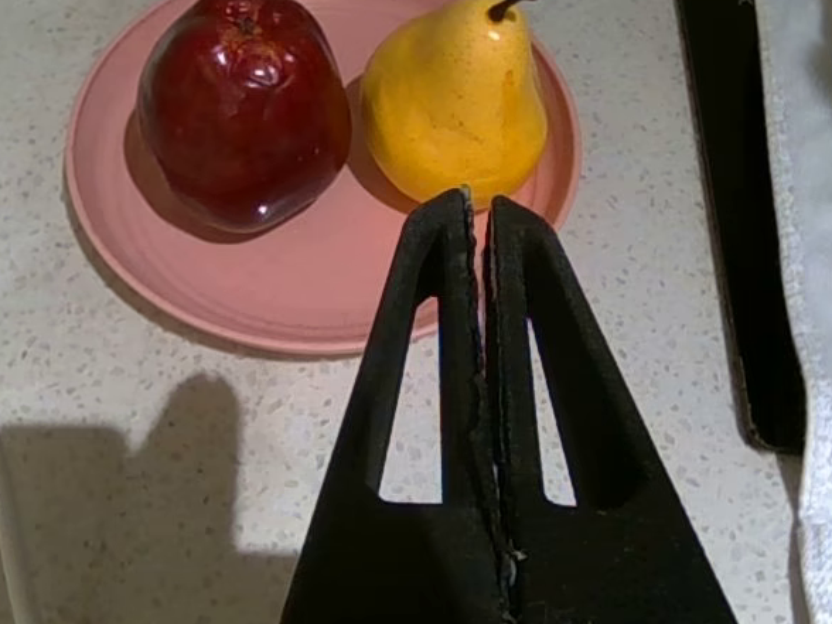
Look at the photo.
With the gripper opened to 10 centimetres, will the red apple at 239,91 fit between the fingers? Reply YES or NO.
YES
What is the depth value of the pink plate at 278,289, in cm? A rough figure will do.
I'd estimate 33 centimetres.
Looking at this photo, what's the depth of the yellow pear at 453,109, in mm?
Approximately 314 millimetres.
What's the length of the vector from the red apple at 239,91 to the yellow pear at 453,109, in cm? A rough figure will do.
I get 7 centimetres.
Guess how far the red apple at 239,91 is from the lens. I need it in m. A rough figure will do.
It's roughly 0.29 metres from the lens.
